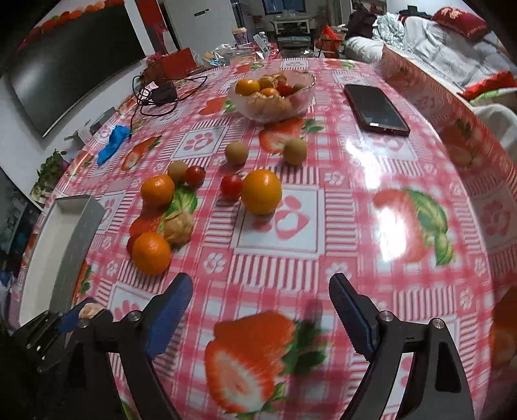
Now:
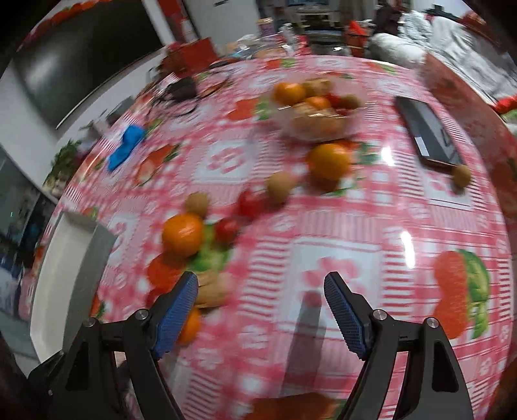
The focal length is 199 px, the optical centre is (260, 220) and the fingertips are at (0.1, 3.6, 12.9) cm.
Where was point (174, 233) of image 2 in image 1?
[153, 187]
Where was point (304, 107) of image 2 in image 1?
[255, 95]
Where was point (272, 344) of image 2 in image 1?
[231, 266]
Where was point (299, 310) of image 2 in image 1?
[252, 236]
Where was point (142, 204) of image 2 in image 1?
[128, 183]
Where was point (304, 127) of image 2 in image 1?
[258, 110]
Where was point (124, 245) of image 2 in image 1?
[112, 215]
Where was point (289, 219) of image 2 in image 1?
[245, 174]
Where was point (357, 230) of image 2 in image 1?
[301, 176]
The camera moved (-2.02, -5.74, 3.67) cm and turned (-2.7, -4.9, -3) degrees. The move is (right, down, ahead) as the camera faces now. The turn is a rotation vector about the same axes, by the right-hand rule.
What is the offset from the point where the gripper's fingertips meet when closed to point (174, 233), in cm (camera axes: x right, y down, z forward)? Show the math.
Same point in image 1: (153, 187)
Lens distortion: too large to triangulate
Estimated depth ≈ 14.9 cm
Right of the camera ≈ -6.9 cm
Down from the camera ≈ 1.0 cm
From the fingertips = (right, down, depth) − fingertips = (-6.9, 1.0, 14.9) − (0.1, 3.6, 12.9) = (-7.0, -2.6, 2.0) cm
Between the fingers? no
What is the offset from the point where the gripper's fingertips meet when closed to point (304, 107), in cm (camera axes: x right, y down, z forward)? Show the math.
Same point in image 1: (255, 95)
Lens distortion: too large to triangulate
Estimated depth ≈ 17.5 cm
Right of the camera ≈ 4.4 cm
Down from the camera ≈ -11.5 cm
From the fingertips = (right, down, depth) − fingertips = (4.4, -11.5, 17.5) − (0.1, 3.6, 12.9) = (4.3, -15.1, 4.6) cm
Between the fingers? no
